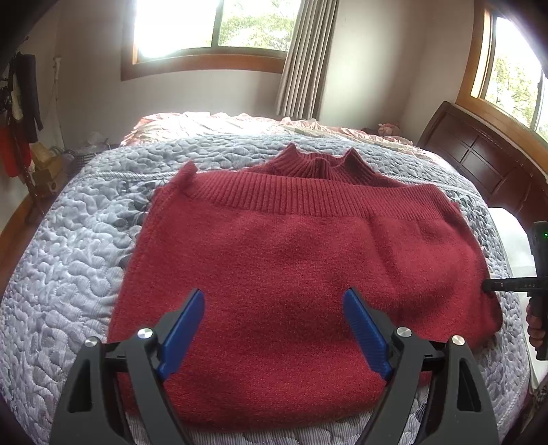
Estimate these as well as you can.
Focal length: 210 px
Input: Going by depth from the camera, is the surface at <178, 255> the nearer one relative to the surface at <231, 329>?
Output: no
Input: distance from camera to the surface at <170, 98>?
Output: 133.0 cm
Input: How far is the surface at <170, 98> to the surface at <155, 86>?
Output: 19.7 cm
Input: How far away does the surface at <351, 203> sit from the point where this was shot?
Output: 25.4 cm
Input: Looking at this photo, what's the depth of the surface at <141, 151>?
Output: 30.5 cm
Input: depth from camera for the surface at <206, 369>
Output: 12.3 cm
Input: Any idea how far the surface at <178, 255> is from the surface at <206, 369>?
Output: 10.3 cm
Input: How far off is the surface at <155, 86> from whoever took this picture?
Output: 122.4 cm
